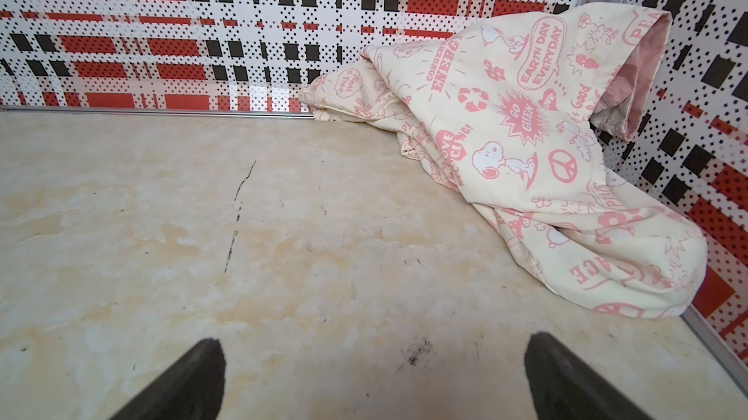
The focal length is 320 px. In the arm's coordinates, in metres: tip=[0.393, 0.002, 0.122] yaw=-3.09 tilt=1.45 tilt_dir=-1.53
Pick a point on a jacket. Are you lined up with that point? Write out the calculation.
Jacket: pixel (526, 150)
Going straight down, the gripper lands: below the picture
Offset right in the picture ≈ 0.141 m
Offset up in the picture ≈ 0.204 m
Picture right, in the arm's axes = (cos(yaw), sin(yaw)) = (cos(-3.09), sin(-3.09)) = (-0.999, -0.052)
Picture up, in the arm's axes = (-sin(yaw), cos(yaw)) = (0.052, -0.999)
Move = offset right × picture right + offset up × picture up = 0.141 × (-0.999, -0.052) + 0.204 × (0.052, -0.999) = (-0.130, -0.211) m
Goal = tip + move = (0.393, 0.002) + (-0.130, -0.211) = (0.263, -0.209) m
Length of the move = √((-0.130)² + (-0.211)²) = 0.248 m
Lined up (within 0.02 m)? 0.248 ≥ 0.02, so no
